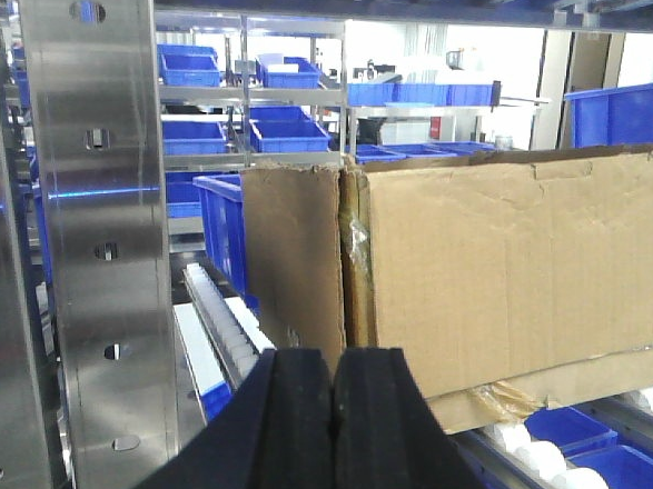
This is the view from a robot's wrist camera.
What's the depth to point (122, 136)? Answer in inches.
9.9in
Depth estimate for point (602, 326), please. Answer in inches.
17.2in
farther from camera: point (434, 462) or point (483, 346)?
point (483, 346)
